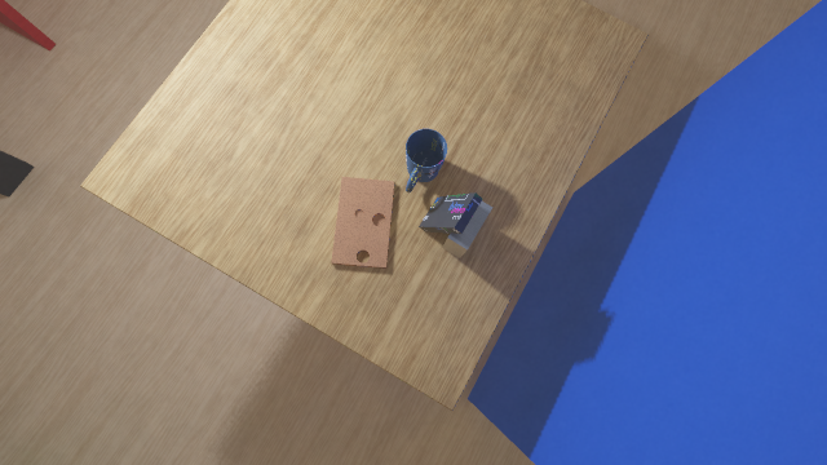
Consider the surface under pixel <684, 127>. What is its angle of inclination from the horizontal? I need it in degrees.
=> 90 degrees.
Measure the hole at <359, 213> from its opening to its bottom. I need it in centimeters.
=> 0.4 centimetres.
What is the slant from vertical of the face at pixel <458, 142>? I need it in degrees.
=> 90 degrees.
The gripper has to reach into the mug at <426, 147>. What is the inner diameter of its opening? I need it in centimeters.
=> 7.3 centimetres.
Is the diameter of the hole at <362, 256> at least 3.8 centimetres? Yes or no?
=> No.
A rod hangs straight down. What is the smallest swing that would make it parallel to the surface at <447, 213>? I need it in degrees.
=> 25 degrees.
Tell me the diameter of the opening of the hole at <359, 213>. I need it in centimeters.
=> 1.8 centimetres.
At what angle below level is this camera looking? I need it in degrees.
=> 77 degrees.
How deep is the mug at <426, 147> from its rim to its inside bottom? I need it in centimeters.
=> 9.2 centimetres.
